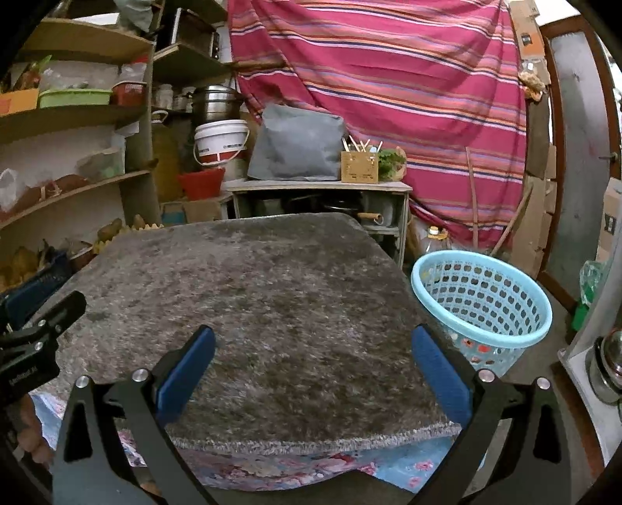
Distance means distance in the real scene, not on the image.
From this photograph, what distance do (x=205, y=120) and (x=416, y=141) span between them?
1.15m

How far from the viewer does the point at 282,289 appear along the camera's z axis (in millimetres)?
329

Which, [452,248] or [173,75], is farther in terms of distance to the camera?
[452,248]

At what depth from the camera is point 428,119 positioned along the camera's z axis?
106.9cm

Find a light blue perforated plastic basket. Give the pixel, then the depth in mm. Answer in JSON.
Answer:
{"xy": [486, 299], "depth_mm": 383}

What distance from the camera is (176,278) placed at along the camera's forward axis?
0.37 metres

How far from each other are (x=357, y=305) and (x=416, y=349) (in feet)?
0.60

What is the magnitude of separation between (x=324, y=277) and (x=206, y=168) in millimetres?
1053

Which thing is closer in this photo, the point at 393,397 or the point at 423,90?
the point at 393,397

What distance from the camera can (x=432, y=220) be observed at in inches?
51.64

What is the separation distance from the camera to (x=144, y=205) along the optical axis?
2.954 ft

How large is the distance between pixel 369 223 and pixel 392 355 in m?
0.88

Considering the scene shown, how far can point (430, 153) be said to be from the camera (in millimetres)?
1163

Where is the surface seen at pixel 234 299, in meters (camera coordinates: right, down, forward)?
(-0.103, 0.059, 0.307)

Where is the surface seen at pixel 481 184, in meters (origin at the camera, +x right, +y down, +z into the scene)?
(1.059, -0.442, 1.170)

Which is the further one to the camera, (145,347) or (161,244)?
(161,244)

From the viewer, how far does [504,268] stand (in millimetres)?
346

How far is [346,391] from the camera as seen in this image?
6.95 inches
